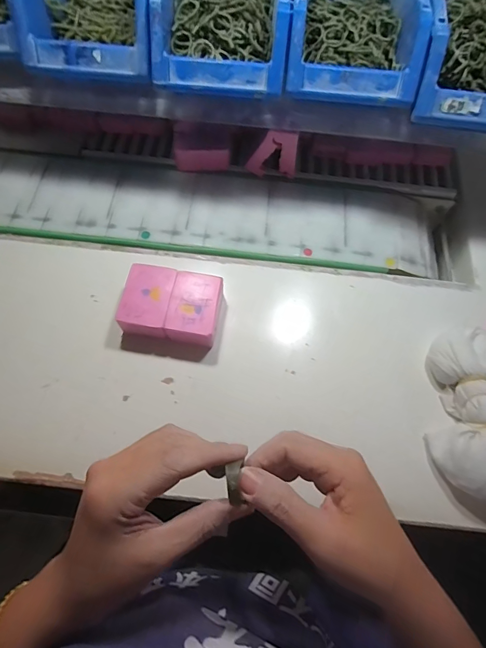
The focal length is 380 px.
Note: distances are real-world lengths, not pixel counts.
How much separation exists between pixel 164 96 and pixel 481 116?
1.018 ft

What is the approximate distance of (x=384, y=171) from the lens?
0.502 metres

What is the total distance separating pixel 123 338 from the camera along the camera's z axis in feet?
1.313

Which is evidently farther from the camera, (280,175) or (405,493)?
(280,175)

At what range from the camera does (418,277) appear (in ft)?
1.471

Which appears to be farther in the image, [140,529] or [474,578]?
[474,578]

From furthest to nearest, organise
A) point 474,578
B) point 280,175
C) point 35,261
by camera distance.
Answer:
point 474,578 → point 280,175 → point 35,261

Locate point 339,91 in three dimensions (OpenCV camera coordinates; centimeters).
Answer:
(9.2, -22.3, 36.0)

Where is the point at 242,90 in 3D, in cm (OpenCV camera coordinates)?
(-0.1, -22.1, 35.5)

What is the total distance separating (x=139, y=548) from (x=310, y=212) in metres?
0.394

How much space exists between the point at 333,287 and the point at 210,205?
181 mm

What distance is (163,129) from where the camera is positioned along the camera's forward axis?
1.665ft

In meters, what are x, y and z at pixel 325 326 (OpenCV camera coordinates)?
(0.091, 0.003, 0.416)

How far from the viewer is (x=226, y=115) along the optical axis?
1.283 ft

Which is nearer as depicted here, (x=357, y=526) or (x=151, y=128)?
(x=357, y=526)

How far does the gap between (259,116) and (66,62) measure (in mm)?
191

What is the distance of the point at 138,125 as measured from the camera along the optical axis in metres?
0.511

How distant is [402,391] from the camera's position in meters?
0.390

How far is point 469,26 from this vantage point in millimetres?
354

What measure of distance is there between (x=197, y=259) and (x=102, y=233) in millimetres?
116

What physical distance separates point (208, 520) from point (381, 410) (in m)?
0.231

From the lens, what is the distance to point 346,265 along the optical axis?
443 mm

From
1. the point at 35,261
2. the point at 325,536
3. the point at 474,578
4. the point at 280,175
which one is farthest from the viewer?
the point at 474,578
